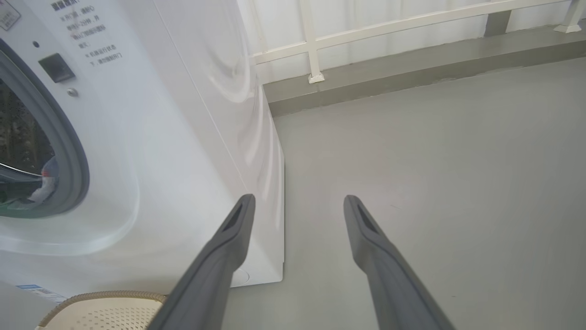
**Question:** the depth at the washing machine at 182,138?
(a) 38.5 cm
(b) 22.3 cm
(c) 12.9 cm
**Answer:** (b)

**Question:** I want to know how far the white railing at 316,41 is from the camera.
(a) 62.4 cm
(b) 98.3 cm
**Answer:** (b)

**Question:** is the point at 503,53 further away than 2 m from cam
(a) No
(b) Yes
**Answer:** (a)

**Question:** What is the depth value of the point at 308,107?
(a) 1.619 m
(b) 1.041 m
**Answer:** (b)

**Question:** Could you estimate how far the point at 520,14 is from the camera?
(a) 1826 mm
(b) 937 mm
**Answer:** (b)

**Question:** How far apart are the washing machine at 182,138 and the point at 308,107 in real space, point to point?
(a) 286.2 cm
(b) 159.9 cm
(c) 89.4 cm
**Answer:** (c)

